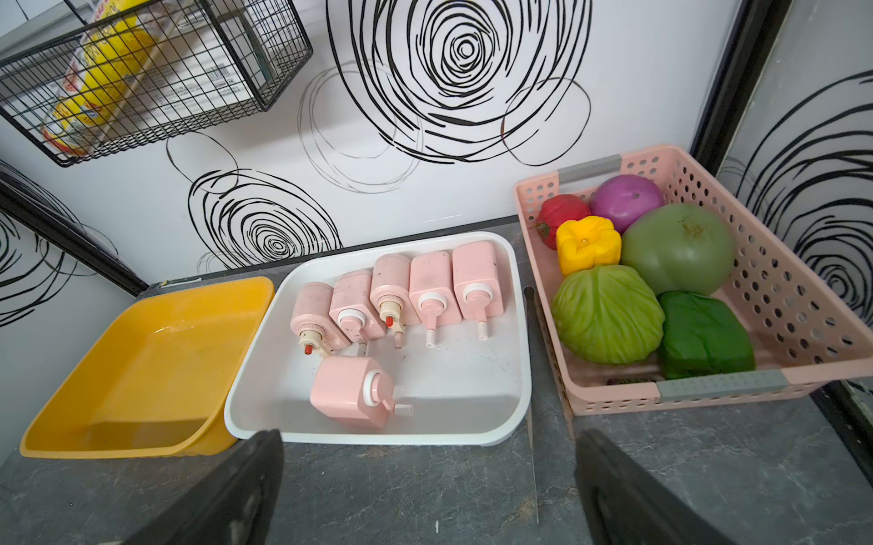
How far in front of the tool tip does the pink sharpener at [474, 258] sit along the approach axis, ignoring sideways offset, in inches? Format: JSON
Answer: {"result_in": 11.0}
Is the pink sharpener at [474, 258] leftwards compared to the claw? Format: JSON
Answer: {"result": false}
